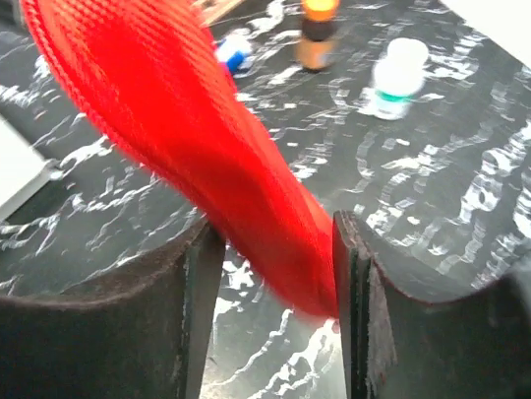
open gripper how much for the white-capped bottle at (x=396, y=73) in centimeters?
roughly 5.1 cm

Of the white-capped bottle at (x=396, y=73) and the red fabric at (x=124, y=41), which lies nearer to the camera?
the red fabric

